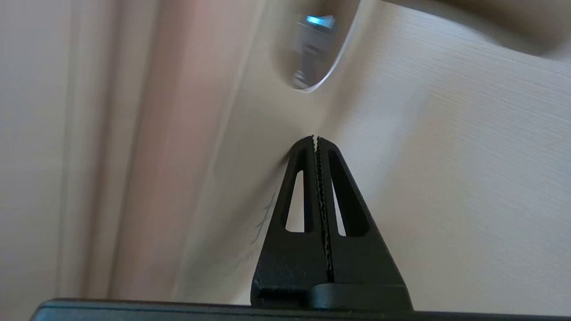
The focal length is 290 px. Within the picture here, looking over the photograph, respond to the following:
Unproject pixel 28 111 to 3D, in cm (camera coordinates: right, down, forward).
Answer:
(-35.8, -7.0, 39.7)

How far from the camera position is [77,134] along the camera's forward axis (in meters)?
0.452

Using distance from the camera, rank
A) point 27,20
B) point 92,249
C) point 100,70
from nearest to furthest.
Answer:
1. point 27,20
2. point 100,70
3. point 92,249

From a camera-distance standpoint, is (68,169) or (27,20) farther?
(68,169)

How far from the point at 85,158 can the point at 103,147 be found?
0.032 metres

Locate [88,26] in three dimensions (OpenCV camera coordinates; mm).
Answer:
(-272, -188, 393)

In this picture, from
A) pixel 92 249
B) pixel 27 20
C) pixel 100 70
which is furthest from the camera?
pixel 92 249

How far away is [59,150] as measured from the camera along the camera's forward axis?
17.57 inches

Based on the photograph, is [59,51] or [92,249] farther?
[92,249]

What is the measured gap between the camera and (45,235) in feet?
1.644

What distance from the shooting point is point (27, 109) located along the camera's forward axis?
15.54 inches

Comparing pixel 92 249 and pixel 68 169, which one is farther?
pixel 92 249

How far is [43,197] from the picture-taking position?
466 millimetres

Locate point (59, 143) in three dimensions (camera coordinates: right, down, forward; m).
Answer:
(-0.350, -0.029, 0.440)

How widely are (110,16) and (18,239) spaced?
1.298ft

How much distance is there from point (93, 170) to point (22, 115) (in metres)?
0.136

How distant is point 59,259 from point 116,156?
0.748 ft

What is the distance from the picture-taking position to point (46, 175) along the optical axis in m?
0.453

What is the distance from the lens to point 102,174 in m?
0.521

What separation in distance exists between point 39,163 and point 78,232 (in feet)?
0.553

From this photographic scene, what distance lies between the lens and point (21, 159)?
0.421m

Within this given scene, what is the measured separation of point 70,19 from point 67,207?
1.026ft

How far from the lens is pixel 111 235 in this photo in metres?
0.604
